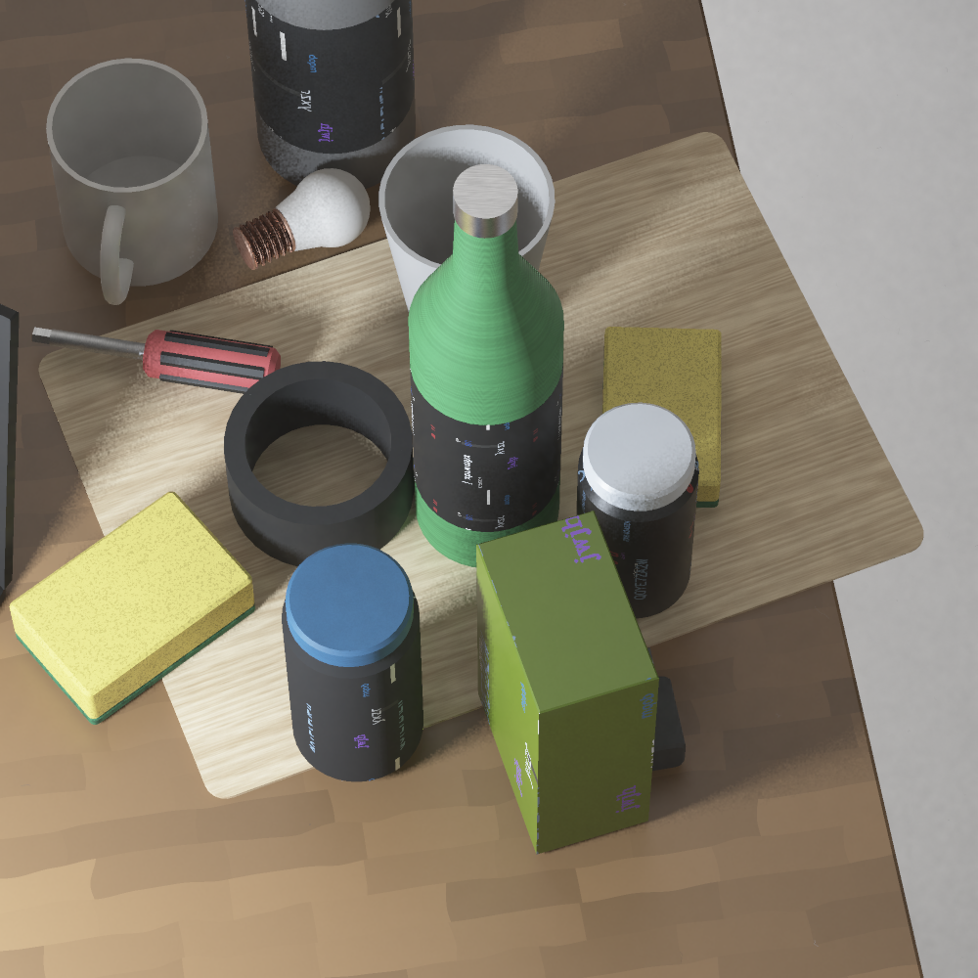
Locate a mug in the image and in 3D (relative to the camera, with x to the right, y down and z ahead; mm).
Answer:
(133,173), at (-196, -174, 2274)

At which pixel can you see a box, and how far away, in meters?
(565, 681), 1.942 meters

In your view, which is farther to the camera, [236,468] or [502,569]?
[236,468]

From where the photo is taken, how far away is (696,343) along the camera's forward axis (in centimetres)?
219.1

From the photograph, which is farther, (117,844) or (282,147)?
(282,147)

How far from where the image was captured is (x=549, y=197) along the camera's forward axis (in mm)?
2139

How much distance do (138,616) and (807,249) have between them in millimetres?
1037

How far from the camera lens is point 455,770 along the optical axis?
2.10 meters

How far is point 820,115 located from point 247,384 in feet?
3.25

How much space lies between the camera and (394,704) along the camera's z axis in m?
2.03

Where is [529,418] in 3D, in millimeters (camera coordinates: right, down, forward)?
(20, -35, 2032)

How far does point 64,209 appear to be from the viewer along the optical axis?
2.22 meters

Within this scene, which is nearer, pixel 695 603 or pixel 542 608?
pixel 542 608

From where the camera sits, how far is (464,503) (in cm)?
209.8

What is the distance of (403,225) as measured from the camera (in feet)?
7.17

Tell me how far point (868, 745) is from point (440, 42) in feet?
1.60

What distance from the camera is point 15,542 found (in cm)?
216.7

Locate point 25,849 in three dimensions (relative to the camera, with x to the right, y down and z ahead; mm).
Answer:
(-233, 182, 2082)

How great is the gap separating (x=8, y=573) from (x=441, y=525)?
0.23 metres
